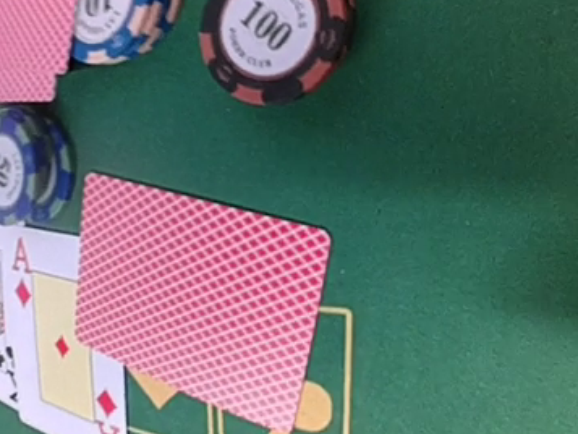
sensor-to-surface at 68,379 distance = 8 inches.
the surface at 455,306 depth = 5 inches.
lens-to-surface at 290,290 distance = 6 inches.
dist the surface at 290,290 to the surface at 326,119 = 2 inches.
